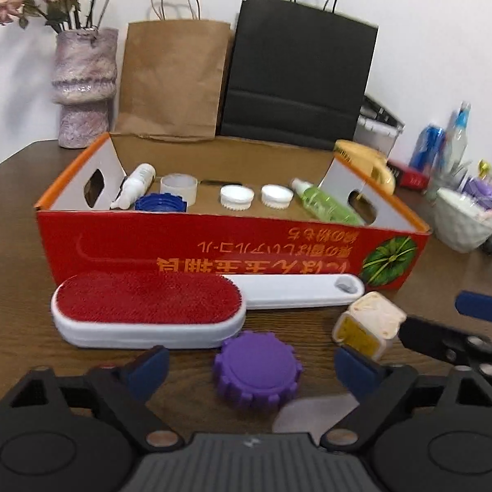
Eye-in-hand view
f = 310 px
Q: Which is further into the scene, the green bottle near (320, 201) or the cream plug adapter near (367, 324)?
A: The green bottle.
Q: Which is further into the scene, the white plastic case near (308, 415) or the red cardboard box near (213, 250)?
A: The red cardboard box.
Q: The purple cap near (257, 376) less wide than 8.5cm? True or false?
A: True.
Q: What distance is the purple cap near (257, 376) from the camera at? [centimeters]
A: 17.0cm.
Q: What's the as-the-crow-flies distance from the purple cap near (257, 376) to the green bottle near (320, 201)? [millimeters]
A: 262mm.
